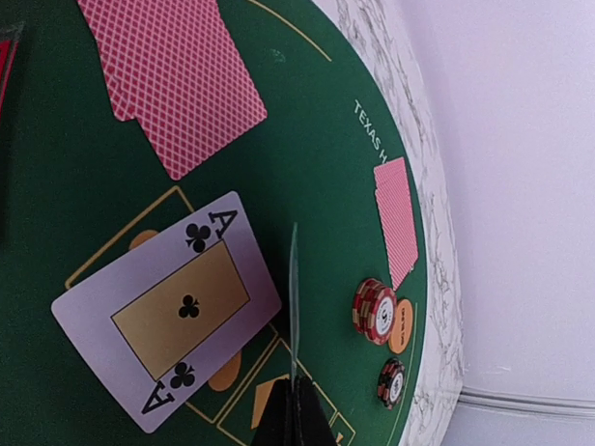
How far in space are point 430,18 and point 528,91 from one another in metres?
0.150

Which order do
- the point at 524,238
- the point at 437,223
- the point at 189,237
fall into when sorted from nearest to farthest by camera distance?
1. the point at 189,237
2. the point at 437,223
3. the point at 524,238

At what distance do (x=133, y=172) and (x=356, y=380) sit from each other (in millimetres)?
201

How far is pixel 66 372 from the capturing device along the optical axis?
0.082 m

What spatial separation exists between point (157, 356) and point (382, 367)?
20.3cm

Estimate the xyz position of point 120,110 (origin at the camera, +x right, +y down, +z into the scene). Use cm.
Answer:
(-6.2, -3.9, 10.1)

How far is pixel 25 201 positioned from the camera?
7.6cm

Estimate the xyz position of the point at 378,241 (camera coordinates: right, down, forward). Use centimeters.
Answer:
(6.0, 1.4, 24.4)

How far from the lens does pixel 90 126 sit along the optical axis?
92 millimetres

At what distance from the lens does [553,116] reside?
1.011ft

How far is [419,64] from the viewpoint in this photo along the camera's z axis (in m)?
0.373

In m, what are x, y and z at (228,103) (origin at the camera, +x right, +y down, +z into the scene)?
(-0.030, -0.053, 0.139)

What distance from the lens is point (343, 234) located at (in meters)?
0.206

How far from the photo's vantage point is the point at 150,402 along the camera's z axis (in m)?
0.104

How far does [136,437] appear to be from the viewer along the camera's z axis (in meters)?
0.097

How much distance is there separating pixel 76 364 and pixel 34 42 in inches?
4.20

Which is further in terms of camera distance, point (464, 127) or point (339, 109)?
point (464, 127)

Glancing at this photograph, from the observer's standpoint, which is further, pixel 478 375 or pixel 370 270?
pixel 478 375

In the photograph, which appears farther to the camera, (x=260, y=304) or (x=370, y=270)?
(x=370, y=270)

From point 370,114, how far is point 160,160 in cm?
17.9

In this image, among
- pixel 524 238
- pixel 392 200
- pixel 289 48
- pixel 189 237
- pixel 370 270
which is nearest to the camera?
pixel 189 237

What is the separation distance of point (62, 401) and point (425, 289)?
1.091ft

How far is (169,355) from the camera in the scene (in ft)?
0.371
